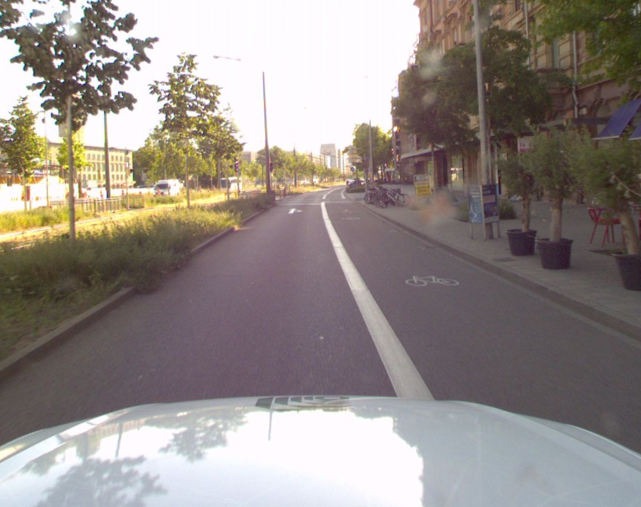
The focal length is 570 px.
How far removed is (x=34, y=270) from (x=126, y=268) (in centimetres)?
130

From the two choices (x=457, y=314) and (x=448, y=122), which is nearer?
(x=457, y=314)

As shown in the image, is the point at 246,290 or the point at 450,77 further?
the point at 450,77

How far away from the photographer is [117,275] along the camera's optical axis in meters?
8.40

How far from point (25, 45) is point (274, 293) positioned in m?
5.79

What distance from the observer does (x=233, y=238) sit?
15.9m

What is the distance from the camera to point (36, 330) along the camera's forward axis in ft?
18.4

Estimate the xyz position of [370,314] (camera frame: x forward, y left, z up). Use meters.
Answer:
(6.81, -0.57, -0.67)

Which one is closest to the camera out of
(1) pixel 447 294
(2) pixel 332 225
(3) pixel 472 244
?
(1) pixel 447 294

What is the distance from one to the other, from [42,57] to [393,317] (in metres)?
6.80

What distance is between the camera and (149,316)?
22.1ft

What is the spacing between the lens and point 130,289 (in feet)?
25.6

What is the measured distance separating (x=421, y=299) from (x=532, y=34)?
606 cm

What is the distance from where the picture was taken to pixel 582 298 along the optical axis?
22.8ft

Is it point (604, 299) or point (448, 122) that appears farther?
point (448, 122)

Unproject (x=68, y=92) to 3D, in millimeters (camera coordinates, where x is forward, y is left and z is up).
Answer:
(9115, 4201, 2631)

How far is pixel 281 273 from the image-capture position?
978 centimetres

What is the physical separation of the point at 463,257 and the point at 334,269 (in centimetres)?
291

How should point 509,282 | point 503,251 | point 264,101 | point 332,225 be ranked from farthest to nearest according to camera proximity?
point 264,101
point 332,225
point 503,251
point 509,282

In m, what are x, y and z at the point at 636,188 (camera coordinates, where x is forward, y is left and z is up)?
(7.47, -4.03, 0.85)

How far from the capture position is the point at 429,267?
10.5m

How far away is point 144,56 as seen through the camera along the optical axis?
9.19 m

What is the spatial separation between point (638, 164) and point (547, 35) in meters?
3.92
